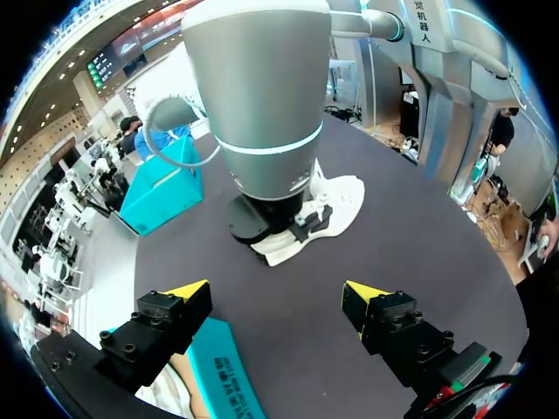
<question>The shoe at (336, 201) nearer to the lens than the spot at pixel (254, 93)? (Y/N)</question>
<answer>N</answer>
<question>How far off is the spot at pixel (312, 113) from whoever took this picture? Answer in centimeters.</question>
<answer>about 11.2 cm</answer>
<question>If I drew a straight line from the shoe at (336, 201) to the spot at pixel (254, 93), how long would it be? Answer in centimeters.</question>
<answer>about 30.6 cm</answer>
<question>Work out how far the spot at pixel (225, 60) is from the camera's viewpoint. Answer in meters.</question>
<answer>about 0.069 m</answer>
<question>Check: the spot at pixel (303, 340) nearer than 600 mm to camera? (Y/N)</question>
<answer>Y</answer>
